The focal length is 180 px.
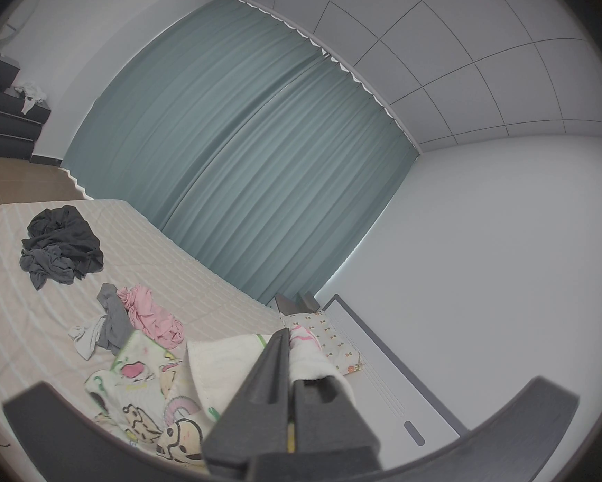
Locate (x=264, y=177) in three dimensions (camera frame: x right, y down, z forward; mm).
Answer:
(-331, -586, 1578)

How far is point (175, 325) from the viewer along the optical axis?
0.560 metres

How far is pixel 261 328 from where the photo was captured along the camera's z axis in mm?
1107

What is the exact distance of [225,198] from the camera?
1519mm

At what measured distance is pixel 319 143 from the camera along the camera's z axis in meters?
1.647

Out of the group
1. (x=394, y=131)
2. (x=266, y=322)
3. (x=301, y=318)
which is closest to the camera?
(x=266, y=322)

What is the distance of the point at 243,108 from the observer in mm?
1378

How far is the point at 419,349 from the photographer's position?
2.634 ft

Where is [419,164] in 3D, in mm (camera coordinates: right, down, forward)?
(1477, -936, 1891)

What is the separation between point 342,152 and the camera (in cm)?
172.7

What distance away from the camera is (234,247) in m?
1.632

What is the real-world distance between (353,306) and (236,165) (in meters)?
1.604

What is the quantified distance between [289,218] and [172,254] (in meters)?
1.068

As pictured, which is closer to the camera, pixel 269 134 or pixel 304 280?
pixel 269 134

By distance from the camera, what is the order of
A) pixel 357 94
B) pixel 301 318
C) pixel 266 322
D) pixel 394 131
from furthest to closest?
pixel 394 131 → pixel 357 94 → pixel 301 318 → pixel 266 322

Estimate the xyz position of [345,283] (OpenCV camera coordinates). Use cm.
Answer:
(44.1, 41.1, 170.9)

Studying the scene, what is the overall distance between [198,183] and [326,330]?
65.26 inches

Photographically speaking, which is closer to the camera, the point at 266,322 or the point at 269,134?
the point at 266,322

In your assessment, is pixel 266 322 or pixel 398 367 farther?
pixel 266 322

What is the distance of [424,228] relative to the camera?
1.327 meters

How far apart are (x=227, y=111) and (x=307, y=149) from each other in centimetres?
84.0

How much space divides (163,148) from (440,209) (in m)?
2.508

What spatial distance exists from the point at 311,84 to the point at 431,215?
5.644 feet
